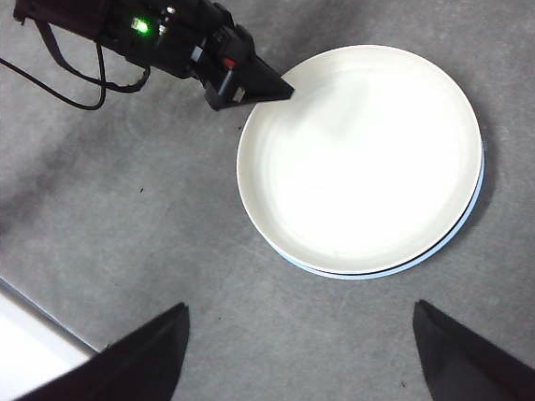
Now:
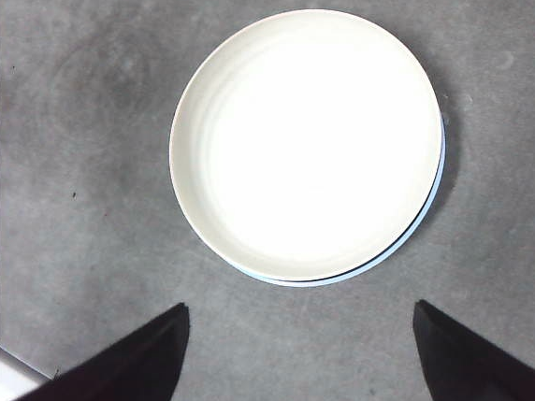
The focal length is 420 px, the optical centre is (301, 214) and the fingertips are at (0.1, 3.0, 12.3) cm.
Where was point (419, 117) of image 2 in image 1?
[461, 141]
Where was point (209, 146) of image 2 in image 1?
[269, 155]
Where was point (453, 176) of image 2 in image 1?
[489, 195]
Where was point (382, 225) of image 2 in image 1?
[420, 233]
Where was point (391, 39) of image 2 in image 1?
[440, 74]
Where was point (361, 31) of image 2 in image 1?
[414, 66]
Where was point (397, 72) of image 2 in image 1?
[444, 102]
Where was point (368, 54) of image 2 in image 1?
[418, 86]
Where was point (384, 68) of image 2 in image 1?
[432, 98]
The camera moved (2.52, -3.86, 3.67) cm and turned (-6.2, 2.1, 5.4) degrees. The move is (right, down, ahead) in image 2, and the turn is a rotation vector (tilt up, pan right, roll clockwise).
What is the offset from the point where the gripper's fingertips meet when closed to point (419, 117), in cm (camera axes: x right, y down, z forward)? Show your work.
Match in image 1: (461, 141)
Lens distortion: small
With the camera's turn undone = (461, 141) rotated by (6.2, -2.1, -5.4) degrees = (438, 80)
Disparity in y = 80 - 117 = -37 px
Pixels from centre = 80 - 214 = -134 px
Depth = (focal length × move down - pixels from centre × move ahead) / disparity = (420 × (-3.86) - (-134) × 3.67) / (-37) = (-1621.2 - (-491.78)) / (-37) = -1129.42 / (-37) = 30.5 cm
Right of the camera = (x - centre x) × depth / focal length = (419 - 301) × 30.5 / 420 = 8.6 cm
Down from the camera = (y - centre y) × depth / focal length = (117 - 214) × 30.5 / 420 = -7.0 cm
Offset = (right, down, depth) - fingertips = (8.6, -7.0, 30.5) - (0.1, 3.0, 12.3) = (8.5, -10.0, 18.2) cm
Between the fingers? no
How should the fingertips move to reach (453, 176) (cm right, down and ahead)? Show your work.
Match in image 1: (489, 195)
Lens distortion: small
With the camera's turn undone = (489, 195) rotated by (6.2, -2.1, -5.4) degrees = (468, 133)
Disparity in y = 133 - 176 = -43 px
Pixels from centre = 133 - 214 = -81 px
Depth = (focal length × move down - pixels from centre × move ahead) / disparity = (420 × (-3.86) - (-81) × 3.67) / (-43) = (-1621.2 - (-297.27)) / (-43) = -1323.93 / (-43) = 30.8 cm
Right of the camera = (x - centre x) × depth / focal length = (453 - 301) × 30.8 / 420 = 11.1 cm
Down from the camera = (y - centre y) × depth / focal length = (176 - 214) × 30.8 / 420 = -2.8 cm
Offset = (right, down, depth) - fingertips = (11.1, -2.8, 30.8) - (0.1, 3.0, 12.3) = (11.0, -5.8, 18.5) cm
Between the fingers? no
